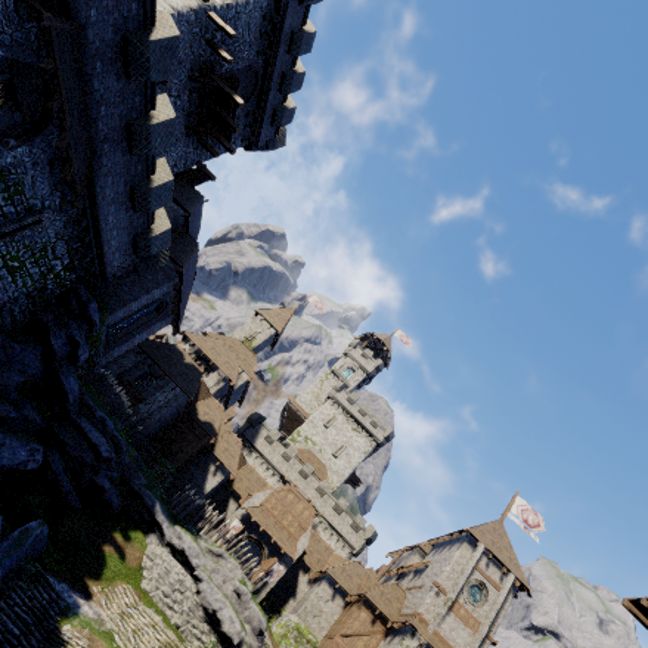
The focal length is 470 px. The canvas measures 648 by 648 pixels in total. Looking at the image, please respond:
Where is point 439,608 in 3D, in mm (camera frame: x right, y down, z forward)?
(8776, 21758, 33432)

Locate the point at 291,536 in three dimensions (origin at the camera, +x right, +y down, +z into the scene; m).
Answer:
(-2.73, 18.36, 38.94)

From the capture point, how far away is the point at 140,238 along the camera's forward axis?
22991 mm

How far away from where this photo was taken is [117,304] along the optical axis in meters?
26.6

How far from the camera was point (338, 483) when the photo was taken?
63371 millimetres

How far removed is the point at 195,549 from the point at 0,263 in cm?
1983

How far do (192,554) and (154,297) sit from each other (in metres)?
16.0

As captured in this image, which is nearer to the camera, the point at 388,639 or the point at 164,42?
the point at 164,42

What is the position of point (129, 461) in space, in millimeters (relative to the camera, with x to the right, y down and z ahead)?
(-11717, 8468, 28507)

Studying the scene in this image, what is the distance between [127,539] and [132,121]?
22604mm

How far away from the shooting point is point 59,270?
21.6 meters

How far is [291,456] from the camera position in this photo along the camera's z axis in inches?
2258

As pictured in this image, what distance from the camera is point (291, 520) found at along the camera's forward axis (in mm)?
39751

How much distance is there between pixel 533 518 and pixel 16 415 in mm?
42888

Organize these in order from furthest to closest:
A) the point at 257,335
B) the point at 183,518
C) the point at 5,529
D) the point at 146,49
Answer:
the point at 257,335
the point at 183,518
the point at 5,529
the point at 146,49

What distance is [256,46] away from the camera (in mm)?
29629

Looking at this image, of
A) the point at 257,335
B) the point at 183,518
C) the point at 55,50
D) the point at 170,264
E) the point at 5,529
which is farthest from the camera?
the point at 257,335

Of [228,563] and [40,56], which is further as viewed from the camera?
[228,563]

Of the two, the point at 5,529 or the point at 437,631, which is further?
the point at 437,631

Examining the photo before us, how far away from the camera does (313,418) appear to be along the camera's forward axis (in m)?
67.6

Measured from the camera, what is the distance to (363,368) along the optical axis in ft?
255

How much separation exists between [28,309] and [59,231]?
167 inches

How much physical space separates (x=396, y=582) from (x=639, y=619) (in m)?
18.2
